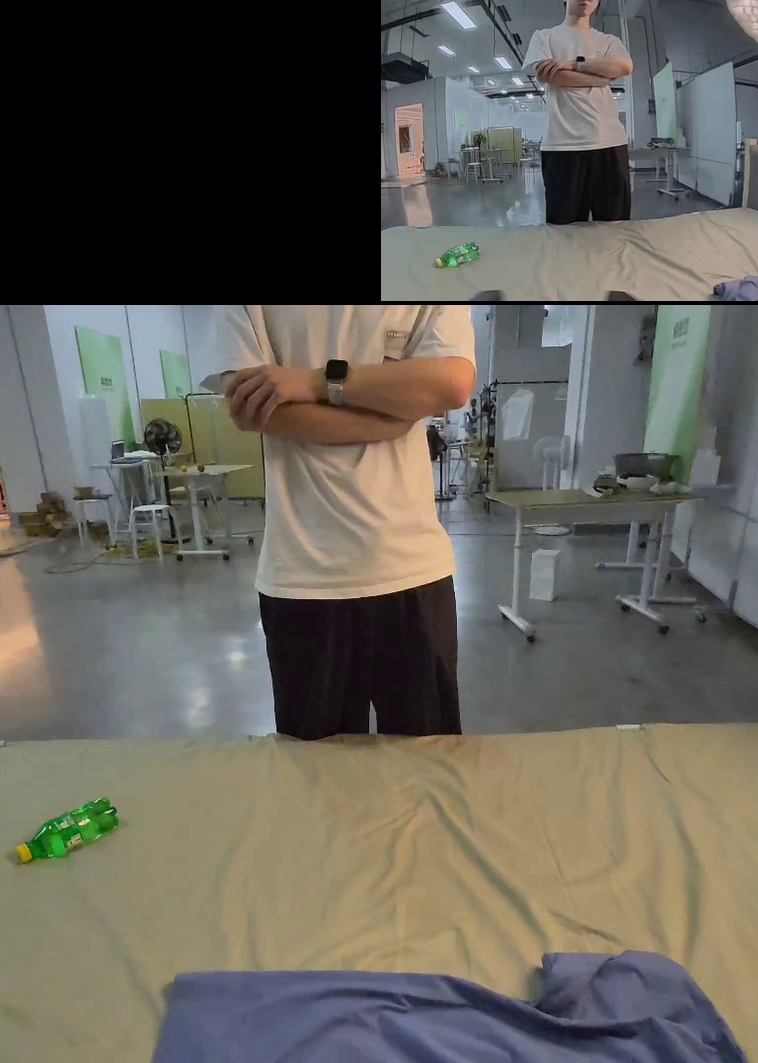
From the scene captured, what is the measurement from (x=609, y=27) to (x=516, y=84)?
331.3cm

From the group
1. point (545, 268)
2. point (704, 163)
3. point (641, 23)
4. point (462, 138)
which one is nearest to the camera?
point (545, 268)

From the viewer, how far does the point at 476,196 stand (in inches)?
169.47

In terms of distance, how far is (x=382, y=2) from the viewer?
4.197m

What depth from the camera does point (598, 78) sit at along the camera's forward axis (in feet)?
3.384

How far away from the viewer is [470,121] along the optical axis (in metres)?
7.665

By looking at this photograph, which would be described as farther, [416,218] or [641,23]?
[641,23]

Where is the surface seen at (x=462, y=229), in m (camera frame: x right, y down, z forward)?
(-0.507, 0.365, 1.082)

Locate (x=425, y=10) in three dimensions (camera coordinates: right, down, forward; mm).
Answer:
(-3033, -3188, 4437)

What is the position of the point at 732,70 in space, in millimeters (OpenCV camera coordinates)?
(1905, -994, 2527)

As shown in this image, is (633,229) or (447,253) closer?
(447,253)

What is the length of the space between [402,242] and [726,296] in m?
1.180

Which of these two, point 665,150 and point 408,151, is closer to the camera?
point 665,150

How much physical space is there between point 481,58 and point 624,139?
7515 mm

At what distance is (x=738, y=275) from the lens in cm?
56.8

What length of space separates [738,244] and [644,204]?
2.542 m

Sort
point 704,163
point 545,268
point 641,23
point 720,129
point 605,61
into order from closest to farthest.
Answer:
point 545,268 → point 605,61 → point 720,129 → point 704,163 → point 641,23

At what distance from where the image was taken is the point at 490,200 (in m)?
3.971

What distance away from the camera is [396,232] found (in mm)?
995

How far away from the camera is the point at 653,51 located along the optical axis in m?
6.104

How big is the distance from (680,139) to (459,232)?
12.008ft

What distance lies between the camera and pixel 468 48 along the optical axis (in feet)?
23.370

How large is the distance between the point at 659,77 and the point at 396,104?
7.239 meters
